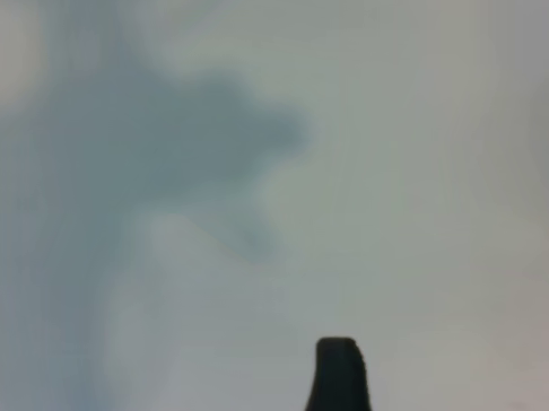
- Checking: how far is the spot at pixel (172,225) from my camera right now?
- Around 0.29m.
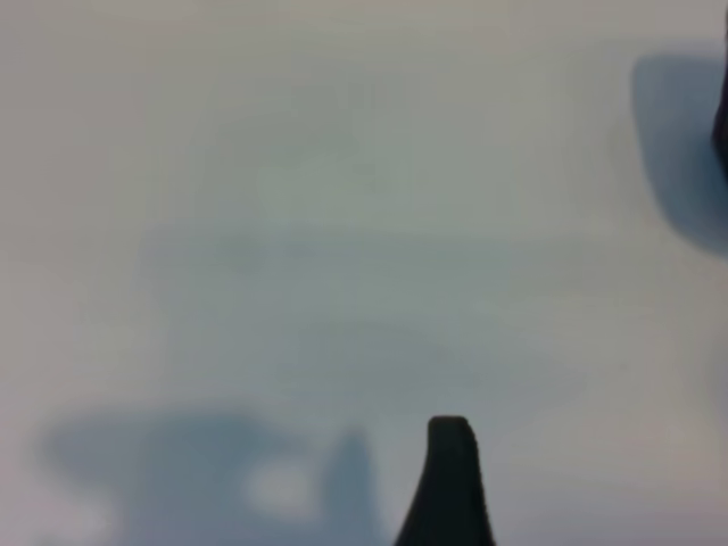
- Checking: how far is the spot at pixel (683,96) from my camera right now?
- Around 0.44m.
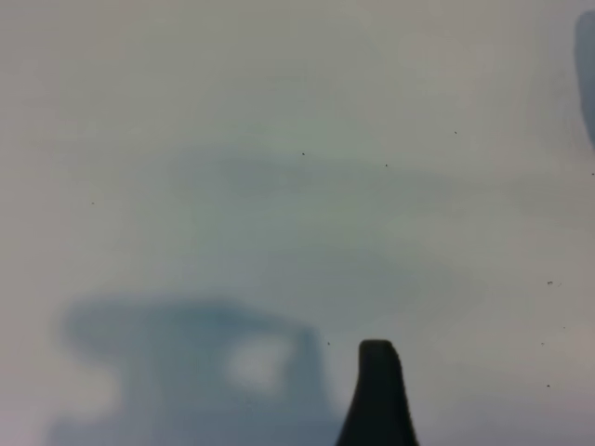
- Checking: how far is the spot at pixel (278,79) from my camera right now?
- Around 0.36m.
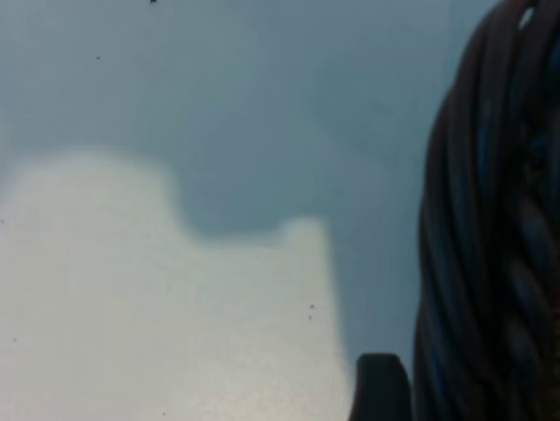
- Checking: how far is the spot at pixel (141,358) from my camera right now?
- Around 0.15m.
